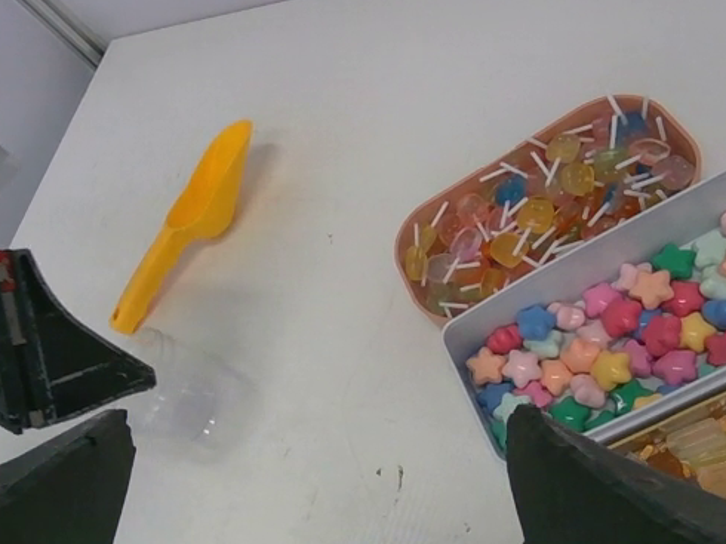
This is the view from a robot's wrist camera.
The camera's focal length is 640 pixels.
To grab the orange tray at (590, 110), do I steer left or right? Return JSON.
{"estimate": "right"}
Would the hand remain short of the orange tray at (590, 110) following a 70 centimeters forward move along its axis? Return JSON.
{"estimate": false}
